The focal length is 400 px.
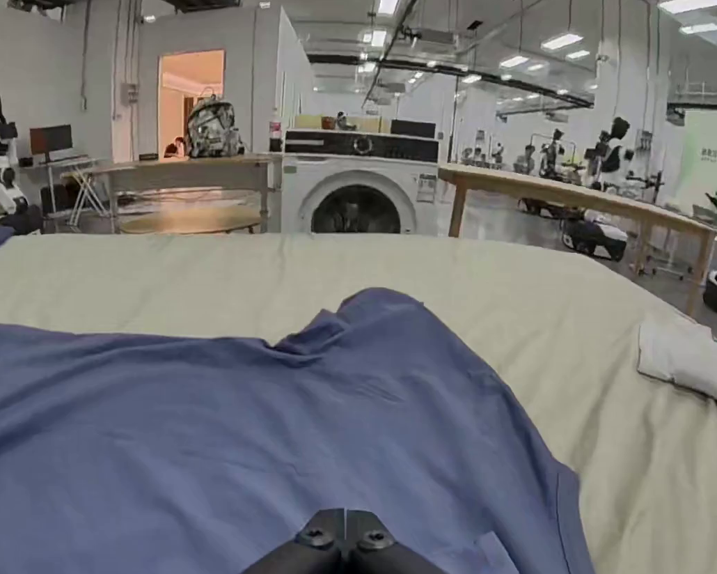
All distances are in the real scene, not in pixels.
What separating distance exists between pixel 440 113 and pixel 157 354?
8.005 meters

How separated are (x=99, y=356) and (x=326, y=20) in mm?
8679

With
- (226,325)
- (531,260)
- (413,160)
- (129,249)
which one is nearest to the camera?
(226,325)

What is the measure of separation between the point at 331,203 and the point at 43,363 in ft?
4.137

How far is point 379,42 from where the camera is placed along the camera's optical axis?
7.273 meters

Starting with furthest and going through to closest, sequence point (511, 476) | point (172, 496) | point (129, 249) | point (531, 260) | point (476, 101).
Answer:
point (476, 101), point (531, 260), point (129, 249), point (511, 476), point (172, 496)

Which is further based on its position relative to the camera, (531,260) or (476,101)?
(476,101)

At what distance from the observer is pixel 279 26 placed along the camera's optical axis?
540.2 cm

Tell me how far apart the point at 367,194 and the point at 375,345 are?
1.165 meters

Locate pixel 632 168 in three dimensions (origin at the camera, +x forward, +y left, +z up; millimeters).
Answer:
(3493, -2897, 1350)

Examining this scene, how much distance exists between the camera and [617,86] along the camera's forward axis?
505.3 centimetres

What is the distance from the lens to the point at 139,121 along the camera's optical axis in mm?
5612

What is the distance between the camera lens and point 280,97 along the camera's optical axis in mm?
6145

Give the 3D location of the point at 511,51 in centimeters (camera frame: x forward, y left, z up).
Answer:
(692.3, -312.6, 490.6)

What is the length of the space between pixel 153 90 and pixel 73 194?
2256 millimetres

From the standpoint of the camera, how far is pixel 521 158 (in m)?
7.080

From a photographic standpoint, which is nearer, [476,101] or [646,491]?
[646,491]

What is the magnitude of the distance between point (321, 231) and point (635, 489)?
1414 mm

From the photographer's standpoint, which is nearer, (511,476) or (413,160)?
(511,476)

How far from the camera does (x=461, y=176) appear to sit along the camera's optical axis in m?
1.487

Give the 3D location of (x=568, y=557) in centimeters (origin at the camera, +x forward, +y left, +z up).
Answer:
(19.1, -13.9, -16.9)

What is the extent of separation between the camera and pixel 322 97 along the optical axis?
25.480 feet

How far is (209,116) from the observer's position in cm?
157.1
